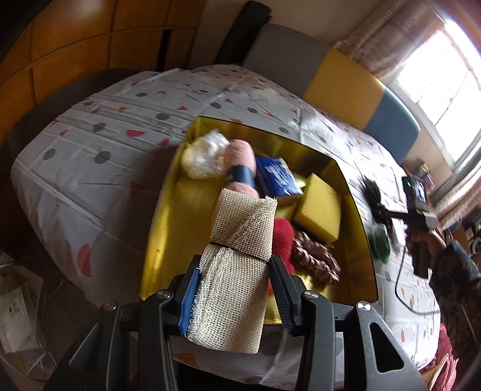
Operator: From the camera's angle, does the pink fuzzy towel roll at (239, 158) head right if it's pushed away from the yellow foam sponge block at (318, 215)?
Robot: no
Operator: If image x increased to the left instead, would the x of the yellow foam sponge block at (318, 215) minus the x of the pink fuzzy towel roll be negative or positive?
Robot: negative
